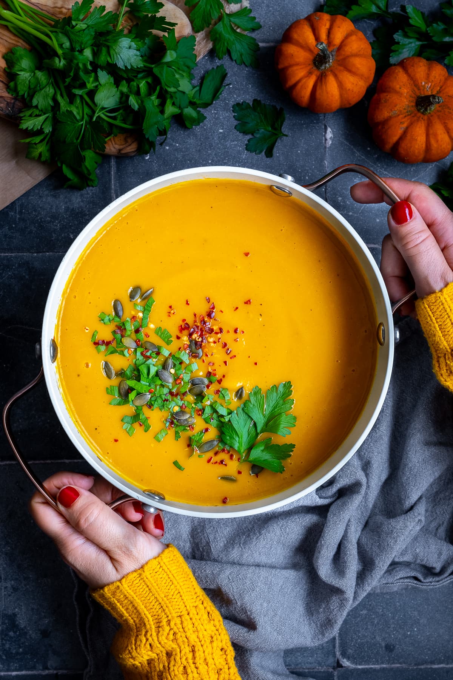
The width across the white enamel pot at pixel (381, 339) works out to 10.1 in.
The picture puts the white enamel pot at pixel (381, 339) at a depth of 23.5 in.
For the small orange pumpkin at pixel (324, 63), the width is 3.2 in.
